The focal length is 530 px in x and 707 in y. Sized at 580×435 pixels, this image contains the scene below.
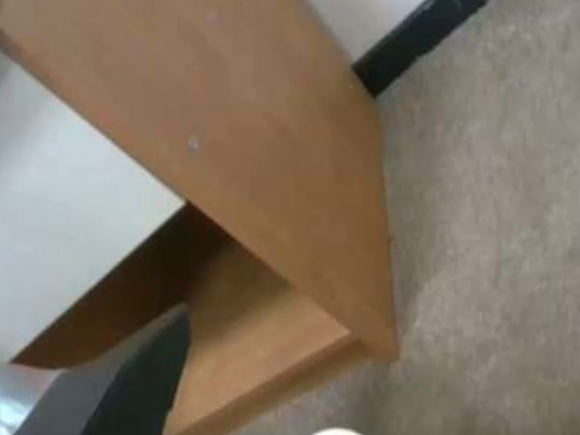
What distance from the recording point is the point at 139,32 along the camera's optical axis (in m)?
0.44

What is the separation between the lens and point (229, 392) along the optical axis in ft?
2.20

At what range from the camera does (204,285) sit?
790mm

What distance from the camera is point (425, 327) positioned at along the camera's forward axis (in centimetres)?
57.8

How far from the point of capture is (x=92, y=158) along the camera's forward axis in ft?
1.30

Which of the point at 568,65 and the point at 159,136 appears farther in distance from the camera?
the point at 568,65

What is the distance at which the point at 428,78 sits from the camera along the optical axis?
72.0cm

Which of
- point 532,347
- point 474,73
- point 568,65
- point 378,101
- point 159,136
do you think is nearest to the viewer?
point 159,136

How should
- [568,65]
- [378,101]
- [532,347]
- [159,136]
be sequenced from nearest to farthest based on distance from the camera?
[159,136], [532,347], [568,65], [378,101]

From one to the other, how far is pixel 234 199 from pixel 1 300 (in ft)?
0.73

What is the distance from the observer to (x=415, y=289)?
607 millimetres

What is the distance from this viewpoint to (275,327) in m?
0.64

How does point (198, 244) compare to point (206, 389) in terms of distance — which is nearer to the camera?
point (206, 389)

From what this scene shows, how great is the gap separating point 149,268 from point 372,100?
1.316ft

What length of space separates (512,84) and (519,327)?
23.7cm

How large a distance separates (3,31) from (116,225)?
13.6 cm

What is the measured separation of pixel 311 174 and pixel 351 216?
0.234 ft

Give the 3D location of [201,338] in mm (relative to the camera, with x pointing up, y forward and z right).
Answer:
(-127, 747, -119)

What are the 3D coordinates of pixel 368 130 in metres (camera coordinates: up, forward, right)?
(0.089, 0.723, 0.110)

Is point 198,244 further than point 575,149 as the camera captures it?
Yes

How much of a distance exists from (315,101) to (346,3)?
0.465ft

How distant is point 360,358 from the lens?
2.023ft

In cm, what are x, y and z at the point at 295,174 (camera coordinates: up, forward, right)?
(3.2, 54.6, 0.9)
